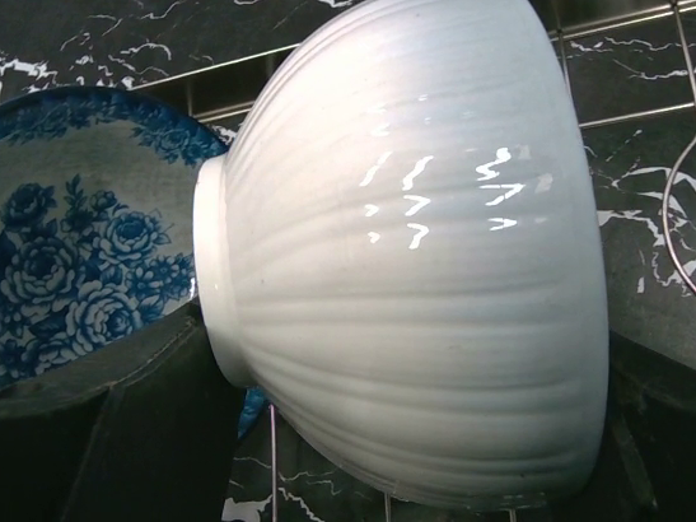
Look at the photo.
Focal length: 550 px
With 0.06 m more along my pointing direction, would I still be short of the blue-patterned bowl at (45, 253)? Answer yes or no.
No.
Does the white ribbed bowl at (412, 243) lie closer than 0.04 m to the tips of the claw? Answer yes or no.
No.
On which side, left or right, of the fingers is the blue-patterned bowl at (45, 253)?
Left.
